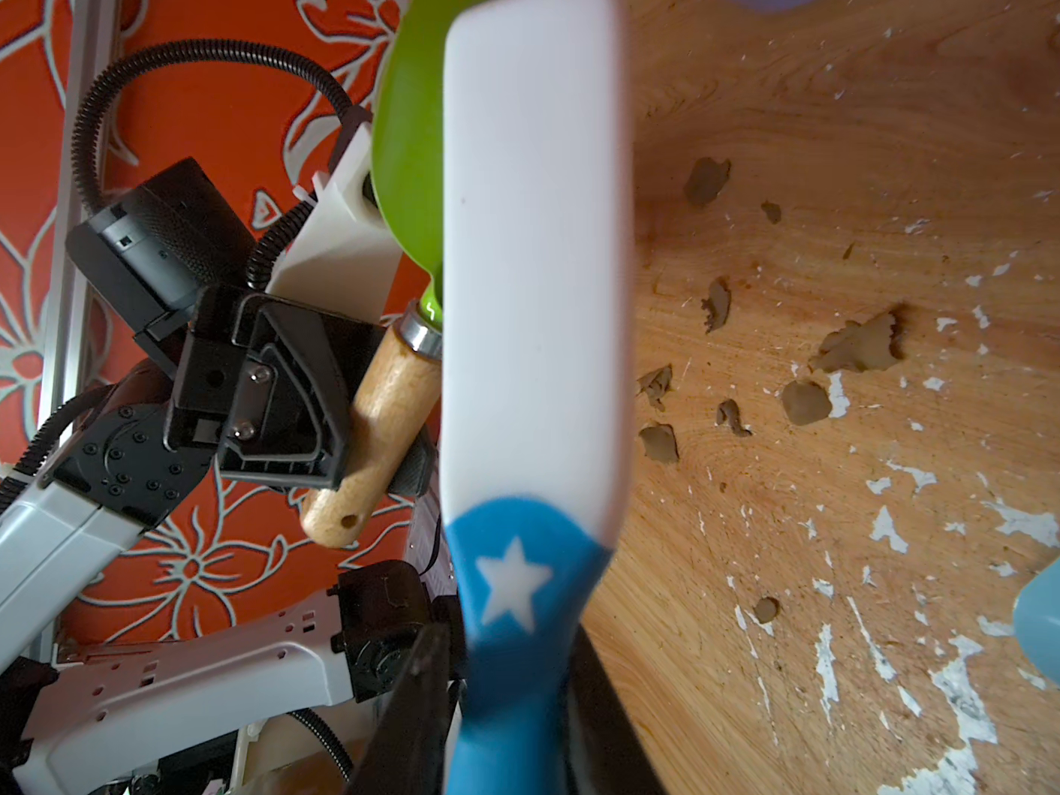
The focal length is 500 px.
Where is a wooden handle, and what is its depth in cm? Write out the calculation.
Location: (397, 395)
Endpoints: (322, 544), (418, 353)
Span in pixels = √((418 − 322)² + (544 − 353)²) = 214 px
Real span ≈ 7.3 cm
Distance from the camera = focal length × real span ÷ span in pixels = 500 × 7.3 ÷ 214 = 17.1 cm
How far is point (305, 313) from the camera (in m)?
0.203
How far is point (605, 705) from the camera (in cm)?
6.2
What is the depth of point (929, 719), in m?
0.188
